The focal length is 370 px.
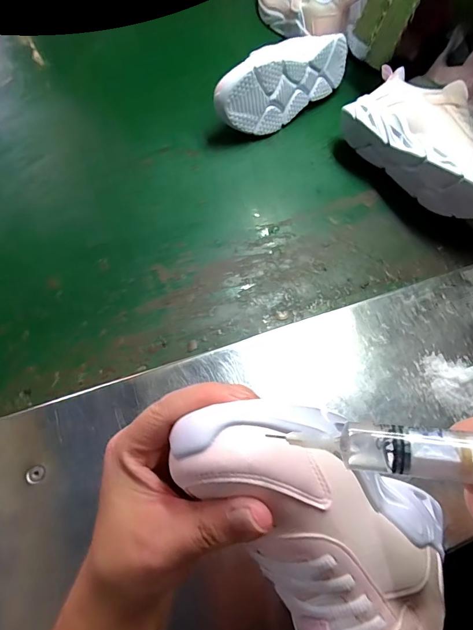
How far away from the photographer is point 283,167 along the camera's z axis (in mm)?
524

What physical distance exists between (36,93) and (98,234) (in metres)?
0.283

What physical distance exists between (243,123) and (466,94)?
0.281 m

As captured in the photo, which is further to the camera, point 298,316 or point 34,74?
point 34,74

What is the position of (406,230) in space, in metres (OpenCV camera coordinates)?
(0.223, -0.110, 0.485)

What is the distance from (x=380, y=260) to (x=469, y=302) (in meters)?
0.109

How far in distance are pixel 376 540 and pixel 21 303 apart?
40.1cm

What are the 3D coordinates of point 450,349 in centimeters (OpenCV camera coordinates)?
(22.5, 3.7, 38.8)

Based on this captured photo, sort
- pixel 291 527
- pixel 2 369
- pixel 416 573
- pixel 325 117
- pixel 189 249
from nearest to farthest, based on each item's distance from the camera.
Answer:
pixel 291 527
pixel 416 573
pixel 2 369
pixel 189 249
pixel 325 117

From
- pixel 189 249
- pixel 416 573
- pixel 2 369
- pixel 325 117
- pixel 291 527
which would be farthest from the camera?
pixel 325 117

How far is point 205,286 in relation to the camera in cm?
43.5

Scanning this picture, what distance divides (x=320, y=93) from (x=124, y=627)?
646 millimetres

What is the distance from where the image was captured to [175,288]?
43.3cm

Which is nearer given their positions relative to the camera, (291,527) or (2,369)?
(291,527)

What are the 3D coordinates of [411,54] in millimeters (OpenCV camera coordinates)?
(281, -418, 594)

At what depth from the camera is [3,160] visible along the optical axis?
50.4 centimetres

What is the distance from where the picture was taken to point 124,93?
582 mm

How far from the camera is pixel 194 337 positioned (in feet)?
1.344

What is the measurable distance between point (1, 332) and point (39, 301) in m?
0.049

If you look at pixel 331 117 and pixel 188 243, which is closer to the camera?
pixel 188 243

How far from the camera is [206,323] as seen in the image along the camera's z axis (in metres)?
0.418

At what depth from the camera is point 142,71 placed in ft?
1.912

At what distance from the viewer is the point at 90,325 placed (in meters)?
0.405
